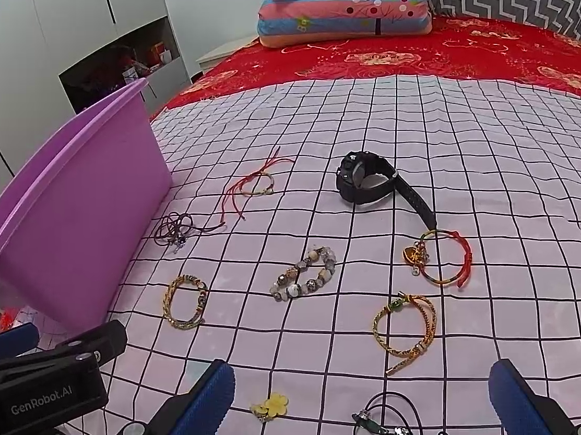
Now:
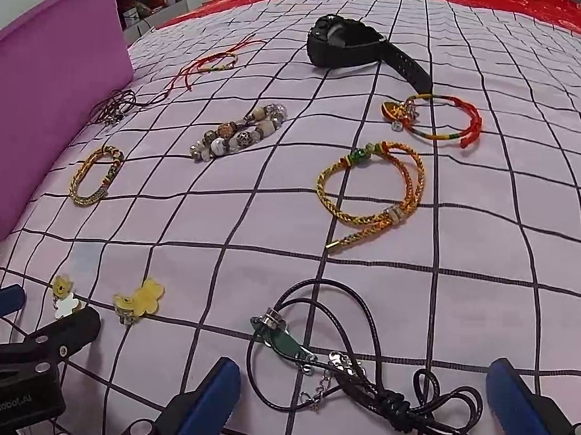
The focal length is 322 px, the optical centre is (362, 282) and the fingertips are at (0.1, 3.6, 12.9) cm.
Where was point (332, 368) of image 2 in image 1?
out of view
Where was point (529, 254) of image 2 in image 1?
[499, 358]
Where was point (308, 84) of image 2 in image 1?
[343, 220]
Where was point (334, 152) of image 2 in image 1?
[378, 299]
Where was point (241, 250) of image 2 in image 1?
[336, 376]
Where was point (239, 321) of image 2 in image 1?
[343, 416]
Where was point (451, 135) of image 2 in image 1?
[451, 278]
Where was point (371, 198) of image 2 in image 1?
[405, 335]
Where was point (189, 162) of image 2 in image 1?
[271, 300]
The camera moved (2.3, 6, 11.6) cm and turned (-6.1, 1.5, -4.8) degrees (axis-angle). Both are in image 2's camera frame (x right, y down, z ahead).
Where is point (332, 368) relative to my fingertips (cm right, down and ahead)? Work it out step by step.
Match in image 1: out of view, so can't triangulate
Depth by eye ≈ 11.6 cm
Right of the camera = (x - centre x) * depth / focal length = (332 - 362) * 11.6 / 322 = -1.1 cm
Down from the camera = (y - centre y) * depth / focal length = (368 - 282) * 11.6 / 322 = 3.1 cm
Offset = (right, down, depth) - fingertips = (-1.1, 3.1, 11.6) - (0.1, 3.6, 12.9) = (-1.2, -0.5, -1.3) cm
Between the fingers? yes
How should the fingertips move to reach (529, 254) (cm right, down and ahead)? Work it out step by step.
Match in image 1: (499, 358)
Lens distortion: too large to triangulate
Depth by eye ≈ 14.1 cm
Right of the camera ≈ 8.1 cm
Down from the camera ≈ -1.4 cm
Offset = (right, down, depth) - fingertips = (8.1, -1.4, 14.1) - (0.1, 3.6, 12.9) = (8.0, -5.0, 1.2) cm
Between the fingers? no
